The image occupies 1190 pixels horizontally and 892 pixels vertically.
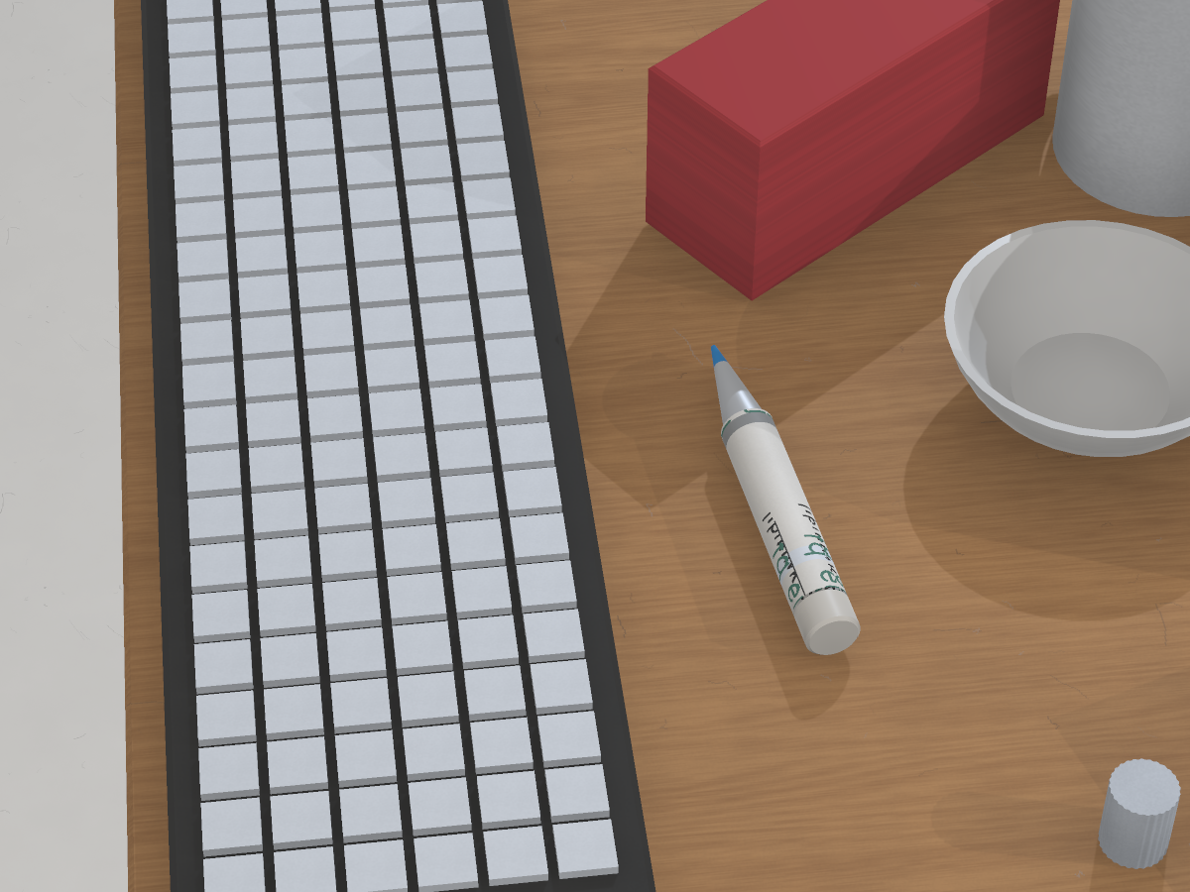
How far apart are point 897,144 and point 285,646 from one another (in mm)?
278

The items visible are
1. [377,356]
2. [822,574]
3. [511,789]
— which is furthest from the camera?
[377,356]

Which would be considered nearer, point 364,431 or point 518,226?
point 364,431

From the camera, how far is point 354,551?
900 mm

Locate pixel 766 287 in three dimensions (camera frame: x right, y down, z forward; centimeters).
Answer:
(5.6, -5.2, 99.9)

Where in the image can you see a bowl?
(1079, 335)

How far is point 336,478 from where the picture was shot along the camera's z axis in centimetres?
92.1

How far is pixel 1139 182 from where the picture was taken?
3.343 feet

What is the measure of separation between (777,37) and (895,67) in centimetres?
4.0

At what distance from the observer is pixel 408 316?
96.9 cm

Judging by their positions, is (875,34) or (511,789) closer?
(511,789)

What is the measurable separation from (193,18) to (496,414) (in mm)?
224

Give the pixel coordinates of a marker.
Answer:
(783, 517)

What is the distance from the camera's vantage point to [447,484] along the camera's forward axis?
36.18 inches

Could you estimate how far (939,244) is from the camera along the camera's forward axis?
3.340 feet

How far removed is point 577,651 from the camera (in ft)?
2.867

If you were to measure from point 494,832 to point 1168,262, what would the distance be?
0.303 m

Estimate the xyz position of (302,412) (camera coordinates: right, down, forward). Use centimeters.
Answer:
(-9.0, -1.0, 94.4)

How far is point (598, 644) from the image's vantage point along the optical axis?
88.0 cm
